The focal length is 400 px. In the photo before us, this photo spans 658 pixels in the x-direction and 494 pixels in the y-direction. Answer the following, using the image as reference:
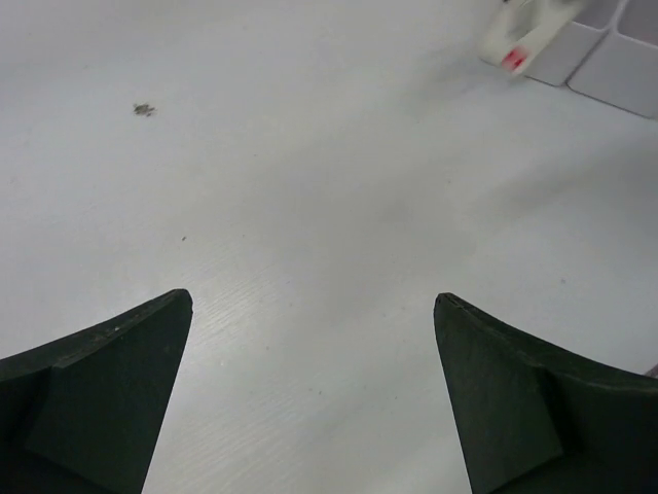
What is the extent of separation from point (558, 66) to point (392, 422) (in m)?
0.361

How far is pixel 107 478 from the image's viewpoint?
0.095 metres

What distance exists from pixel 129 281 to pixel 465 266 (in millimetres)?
289

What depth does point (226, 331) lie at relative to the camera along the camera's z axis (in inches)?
12.93

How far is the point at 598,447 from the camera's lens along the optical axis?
6.0 cm

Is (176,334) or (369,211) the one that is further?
(369,211)

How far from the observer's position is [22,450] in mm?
68

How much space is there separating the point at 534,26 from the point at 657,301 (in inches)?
10.42

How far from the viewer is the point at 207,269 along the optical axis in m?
0.345

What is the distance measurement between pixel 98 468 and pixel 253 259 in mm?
260

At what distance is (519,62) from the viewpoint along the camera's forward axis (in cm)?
38.9

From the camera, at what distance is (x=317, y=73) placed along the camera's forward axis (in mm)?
409

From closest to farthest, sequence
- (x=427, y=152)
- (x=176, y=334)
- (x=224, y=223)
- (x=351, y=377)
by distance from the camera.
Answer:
(x=176, y=334) → (x=351, y=377) → (x=224, y=223) → (x=427, y=152)

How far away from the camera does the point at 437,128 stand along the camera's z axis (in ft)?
1.278

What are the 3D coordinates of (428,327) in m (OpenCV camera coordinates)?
(0.085, 0.061, 0.331)

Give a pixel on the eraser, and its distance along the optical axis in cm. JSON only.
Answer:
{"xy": [516, 48], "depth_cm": 38.3}

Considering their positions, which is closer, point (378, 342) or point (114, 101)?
point (378, 342)

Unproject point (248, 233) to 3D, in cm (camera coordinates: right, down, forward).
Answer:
(-6.8, -1.8, 35.5)
